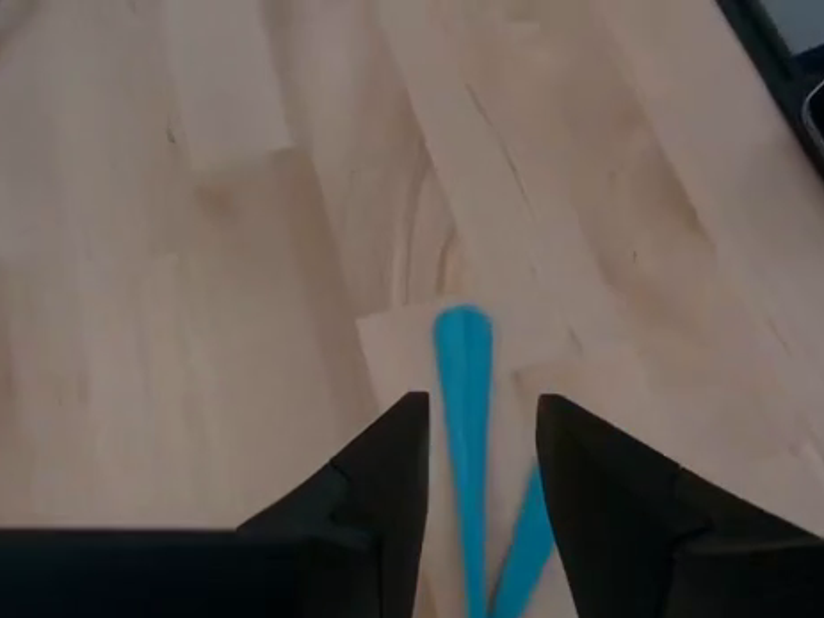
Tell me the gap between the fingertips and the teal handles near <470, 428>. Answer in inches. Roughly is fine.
3 inches.
